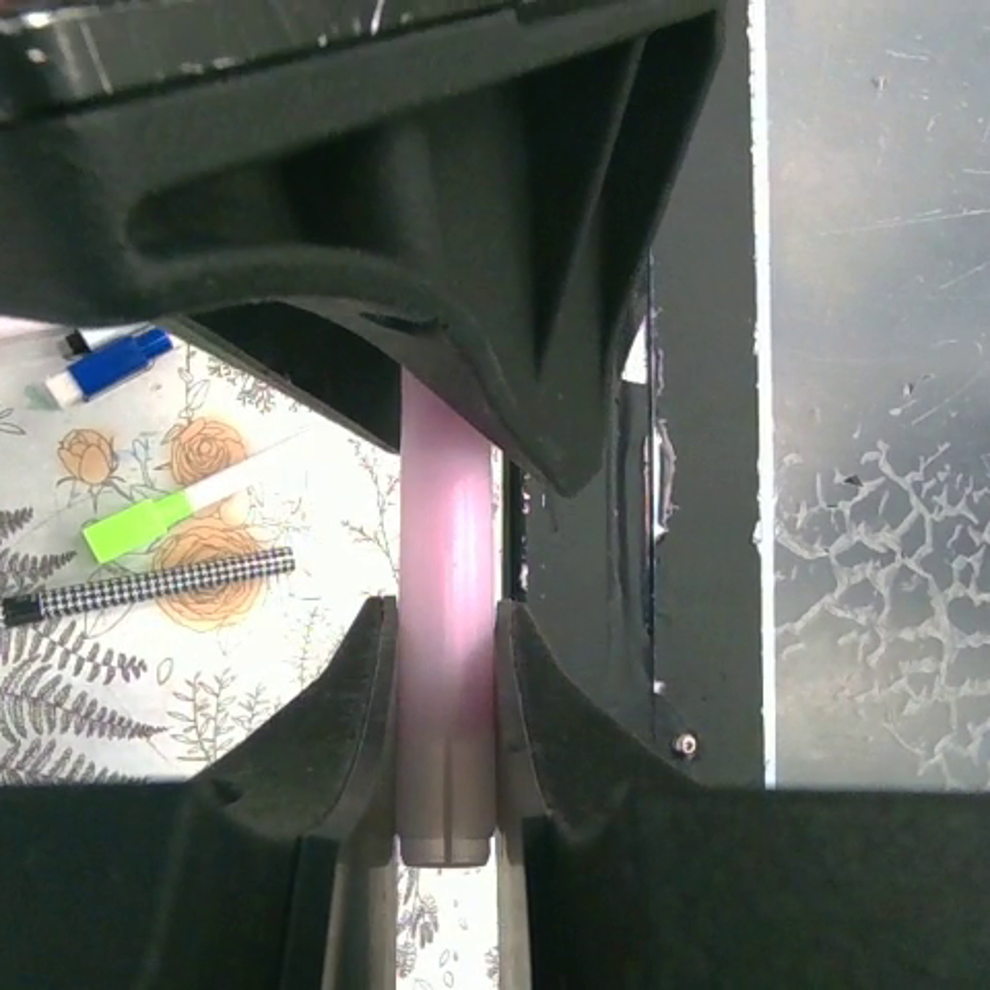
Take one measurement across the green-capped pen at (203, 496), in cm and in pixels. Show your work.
Actual span ≈ 6.8 cm
Opposite edges: (90, 547), (275, 465)
Span in the image = sqrt((275 - 90)^2 + (547 - 465)^2) = 202 px
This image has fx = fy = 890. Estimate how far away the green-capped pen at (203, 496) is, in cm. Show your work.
Distance = focal length * actual span / span in the image = 890 * 6.8 / 202 = 30.0 cm
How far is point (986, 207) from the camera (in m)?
0.475
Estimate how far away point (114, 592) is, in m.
0.291
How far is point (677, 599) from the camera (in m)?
0.385
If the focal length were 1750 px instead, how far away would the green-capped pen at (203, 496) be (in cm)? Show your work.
Distance = focal length * actual span / span in the image = 1750 * 6.8 / 202 = 58.9 cm
